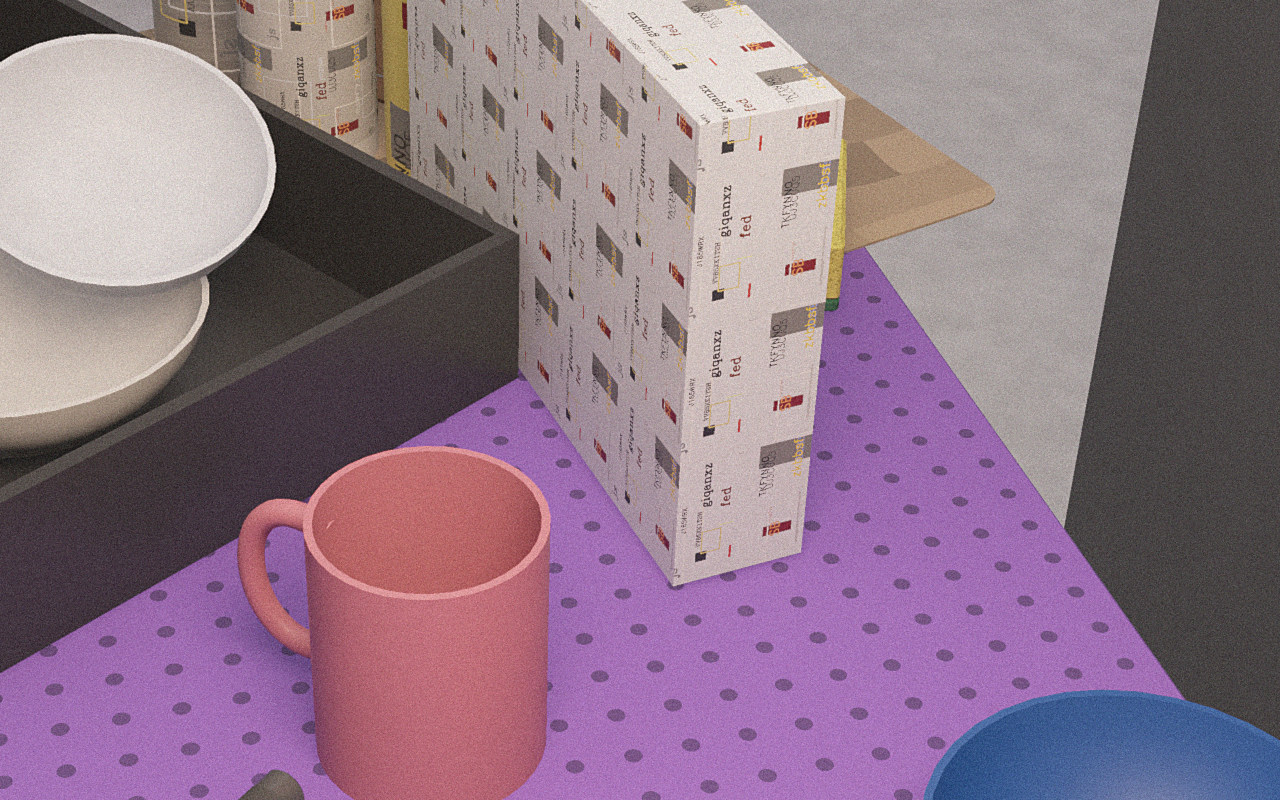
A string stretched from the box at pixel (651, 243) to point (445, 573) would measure 145 mm.
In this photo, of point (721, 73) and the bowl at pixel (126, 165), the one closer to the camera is point (721, 73).
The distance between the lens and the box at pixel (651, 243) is 875 mm.
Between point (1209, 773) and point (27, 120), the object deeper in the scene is point (27, 120).
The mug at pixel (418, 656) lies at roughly 783 mm from the camera.
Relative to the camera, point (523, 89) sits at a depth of 968 mm.
